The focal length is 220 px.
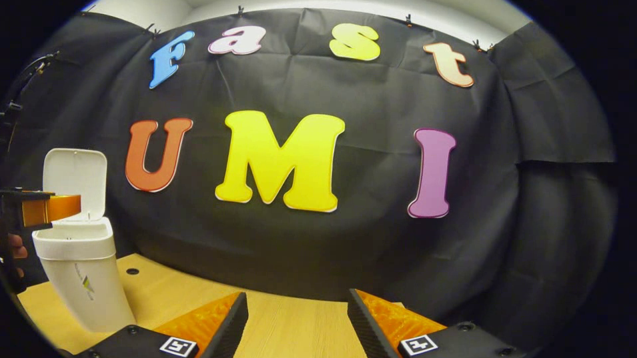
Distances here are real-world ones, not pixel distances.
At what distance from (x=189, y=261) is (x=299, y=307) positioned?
1.296ft

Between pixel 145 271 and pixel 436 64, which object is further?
pixel 436 64

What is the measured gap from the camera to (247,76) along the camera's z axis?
597mm

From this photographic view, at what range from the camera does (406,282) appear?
549 millimetres

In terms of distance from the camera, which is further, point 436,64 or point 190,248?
point 436,64

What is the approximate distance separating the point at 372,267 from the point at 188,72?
0.959 m

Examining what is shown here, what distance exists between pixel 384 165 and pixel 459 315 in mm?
744

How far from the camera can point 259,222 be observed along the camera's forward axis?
1.759 ft

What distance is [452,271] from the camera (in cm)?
53.6

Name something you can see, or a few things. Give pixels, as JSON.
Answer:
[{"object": "bin", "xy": [85, 272]}]

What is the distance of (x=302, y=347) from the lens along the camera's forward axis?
1.112 ft

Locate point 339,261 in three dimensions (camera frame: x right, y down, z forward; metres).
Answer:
(0.063, 0.257, 0.544)

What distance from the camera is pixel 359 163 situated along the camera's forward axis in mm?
535

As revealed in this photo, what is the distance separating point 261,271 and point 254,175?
1.051 feet

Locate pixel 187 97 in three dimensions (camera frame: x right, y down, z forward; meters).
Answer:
(-0.431, -0.330, 0.572)

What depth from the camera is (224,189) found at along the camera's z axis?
54.1 cm

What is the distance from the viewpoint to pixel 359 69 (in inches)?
23.98
